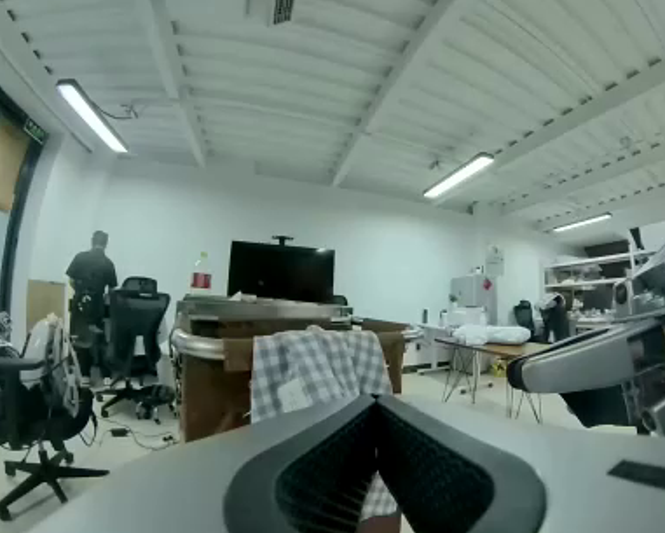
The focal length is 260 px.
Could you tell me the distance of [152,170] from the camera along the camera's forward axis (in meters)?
3.29

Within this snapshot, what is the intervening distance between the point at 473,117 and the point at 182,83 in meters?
2.89

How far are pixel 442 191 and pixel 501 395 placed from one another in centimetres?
275.8

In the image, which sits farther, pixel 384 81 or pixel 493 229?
pixel 493 229

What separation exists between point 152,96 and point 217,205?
156.4 cm

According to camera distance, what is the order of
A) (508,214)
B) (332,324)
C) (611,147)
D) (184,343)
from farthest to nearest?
(508,214)
(611,147)
(332,324)
(184,343)

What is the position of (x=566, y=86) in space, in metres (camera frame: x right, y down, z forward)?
(2.020, -1.640, 1.498)

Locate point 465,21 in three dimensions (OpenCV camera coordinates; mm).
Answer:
(844, -1709, 1262)

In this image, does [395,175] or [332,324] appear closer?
[332,324]

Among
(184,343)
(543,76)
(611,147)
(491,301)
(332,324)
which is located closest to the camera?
(184,343)

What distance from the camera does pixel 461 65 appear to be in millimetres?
1661

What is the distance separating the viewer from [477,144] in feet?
8.89

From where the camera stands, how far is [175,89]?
196.5 centimetres

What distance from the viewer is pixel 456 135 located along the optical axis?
103.67 inches

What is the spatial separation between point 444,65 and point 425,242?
9.231ft

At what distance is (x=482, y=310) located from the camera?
296.6 cm

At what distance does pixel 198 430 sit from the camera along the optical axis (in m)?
0.31

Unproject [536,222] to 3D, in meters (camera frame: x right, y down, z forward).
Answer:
(4.514, -0.981, 4.758)

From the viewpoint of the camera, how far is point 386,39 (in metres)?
1.57

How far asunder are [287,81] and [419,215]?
2.91 metres

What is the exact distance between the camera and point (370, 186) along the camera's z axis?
4.01 metres

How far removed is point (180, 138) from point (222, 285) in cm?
197.9

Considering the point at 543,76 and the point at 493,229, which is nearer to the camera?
the point at 543,76
